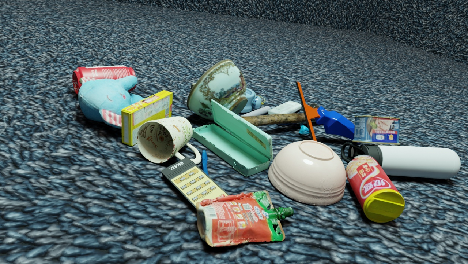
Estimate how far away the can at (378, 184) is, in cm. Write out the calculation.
Edge pixels: (351, 160), (394, 219)
True size ≈ 13.3 cm
Apparent size = √((394 - 351)² + (219 - 160)²) = 73 px
Focal length ≈ 340 px
Distance = focal length · true size / apparent size = 340 · 13.3 / 73 = 61.9 cm
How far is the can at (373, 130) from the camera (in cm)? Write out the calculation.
Edge pixels: (354, 128), (399, 131)
True size ≈ 9.9 cm
Apparent size = √((399 - 354)² + (131 - 128)²) = 45 px
Distance = focal length · true size / apparent size = 340 · 9.9 / 45 = 74.8 cm
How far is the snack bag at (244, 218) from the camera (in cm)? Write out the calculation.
Edge pixels: (197, 223), (293, 214)
True size ≈ 14.6 cm
Apparent size = √((293 - 197)² + (223 - 214)²) = 96 px
Distance = focal length · true size / apparent size = 340 · 14.6 / 96 = 51.7 cm
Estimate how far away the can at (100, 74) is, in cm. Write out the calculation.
Edge pixels: (73, 87), (133, 68)
True size ≈ 16.0 cm
Apparent size = √((133 - 73)² + (87 - 68)²) = 63 px
Distance = focal length · true size / apparent size = 340 · 16.0 / 63 = 86.3 cm
